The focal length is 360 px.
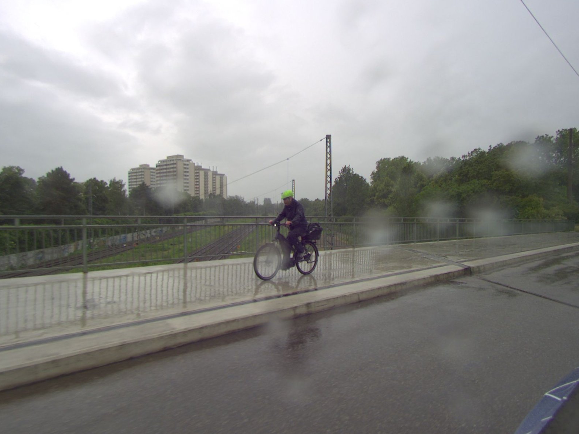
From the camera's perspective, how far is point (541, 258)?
14186 mm

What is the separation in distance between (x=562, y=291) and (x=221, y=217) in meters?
7.82

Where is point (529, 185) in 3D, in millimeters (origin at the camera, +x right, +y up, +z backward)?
(27986, 3553, -44631)

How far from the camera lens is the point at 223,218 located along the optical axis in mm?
10014

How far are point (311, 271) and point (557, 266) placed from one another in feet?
28.4

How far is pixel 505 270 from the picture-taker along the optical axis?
1056cm

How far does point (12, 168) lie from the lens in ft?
234

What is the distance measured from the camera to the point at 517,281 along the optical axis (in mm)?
8689

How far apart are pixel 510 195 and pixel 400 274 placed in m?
44.9

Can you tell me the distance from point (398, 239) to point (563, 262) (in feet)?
18.7

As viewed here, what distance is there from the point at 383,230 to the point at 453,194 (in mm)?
38477

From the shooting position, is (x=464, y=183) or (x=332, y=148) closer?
(x=332, y=148)

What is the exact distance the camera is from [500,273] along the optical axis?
9950mm

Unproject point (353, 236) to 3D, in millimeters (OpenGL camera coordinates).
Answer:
(2426, -700, -14231)

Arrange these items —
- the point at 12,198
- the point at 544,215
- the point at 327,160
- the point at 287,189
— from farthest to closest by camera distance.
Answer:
the point at 12,198
the point at 544,215
the point at 327,160
the point at 287,189

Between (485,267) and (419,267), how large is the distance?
263cm

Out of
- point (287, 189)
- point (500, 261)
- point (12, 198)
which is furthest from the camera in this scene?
point (12, 198)

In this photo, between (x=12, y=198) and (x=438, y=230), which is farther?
(x=12, y=198)

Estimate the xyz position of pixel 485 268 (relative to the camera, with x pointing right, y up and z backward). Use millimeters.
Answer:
(5489, -1388, -10683)

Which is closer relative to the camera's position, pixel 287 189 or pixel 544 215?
pixel 287 189

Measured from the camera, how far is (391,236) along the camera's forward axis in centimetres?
1613

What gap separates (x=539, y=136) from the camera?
77292 millimetres

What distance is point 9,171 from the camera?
70182 mm
